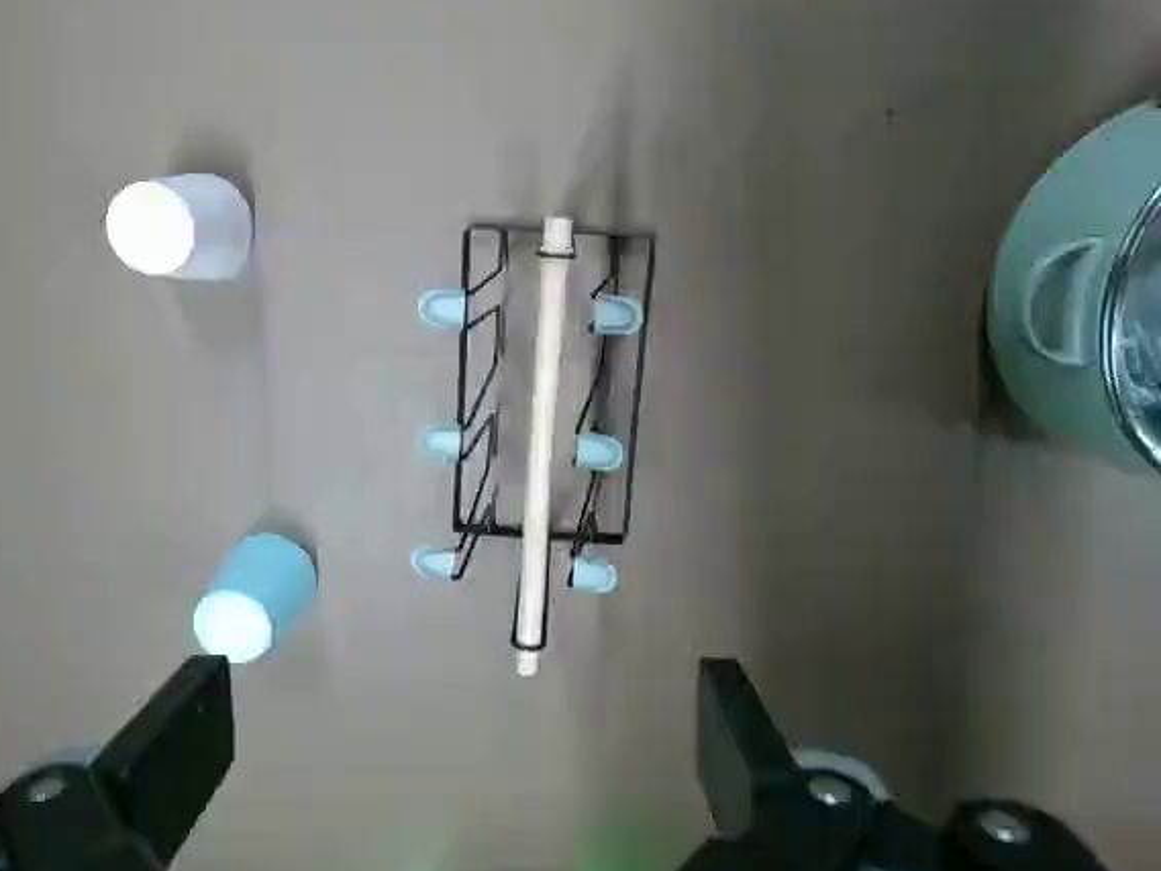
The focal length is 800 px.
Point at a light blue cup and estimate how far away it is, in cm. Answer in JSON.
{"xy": [266, 586], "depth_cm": 56.2}
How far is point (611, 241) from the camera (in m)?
0.554
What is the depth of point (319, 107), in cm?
54.2
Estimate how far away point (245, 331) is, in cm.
58.1
